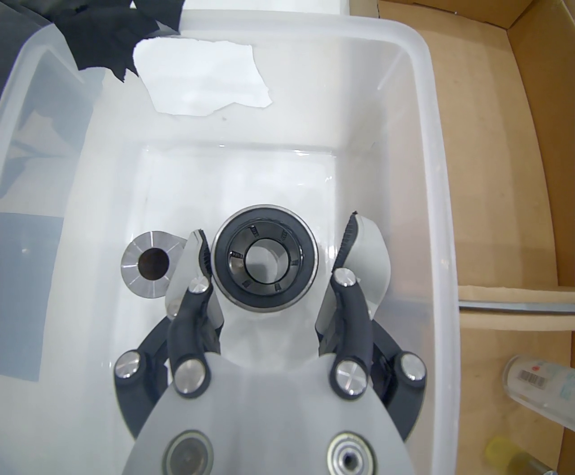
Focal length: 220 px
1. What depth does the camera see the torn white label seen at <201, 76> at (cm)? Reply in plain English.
The torn white label seen at <201, 76> sits 12.1 centimetres from the camera.
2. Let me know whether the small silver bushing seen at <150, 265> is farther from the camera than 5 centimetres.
yes
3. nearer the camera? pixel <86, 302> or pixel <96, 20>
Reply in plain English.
Comparing pixel <86, 302> and pixel <96, 20>, the smaller distance from the camera belongs to pixel <96, 20>.
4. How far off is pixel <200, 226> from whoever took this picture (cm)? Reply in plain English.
In this image, the depth of pixel <200, 226> is roughly 17.7 centimetres.
